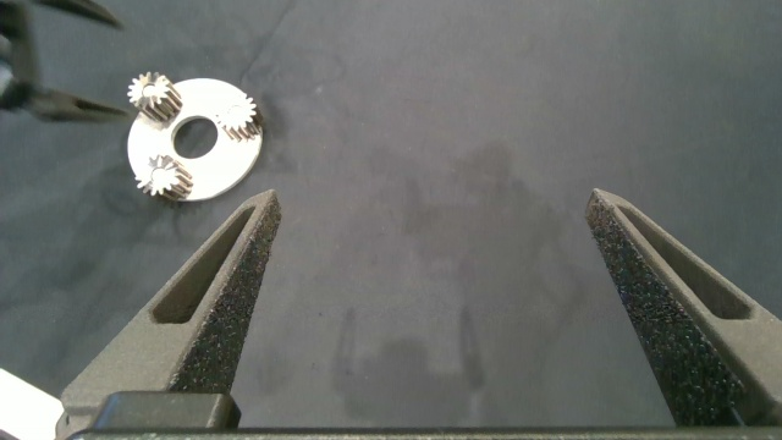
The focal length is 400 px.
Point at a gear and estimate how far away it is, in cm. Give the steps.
Pixel: (155, 98)
Opposite edges: (141, 112), (169, 80)
Apparent size = sqrt((169 - 141)^2 + (112 - 80)^2) = 43 px
Actual size ≈ 4.4 cm
Distance = focal length * actual size / apparent size = 400 * 4.4 / 43 = 40.9 cm
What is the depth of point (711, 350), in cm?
7.2
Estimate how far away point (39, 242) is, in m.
0.393
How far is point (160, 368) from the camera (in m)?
0.069
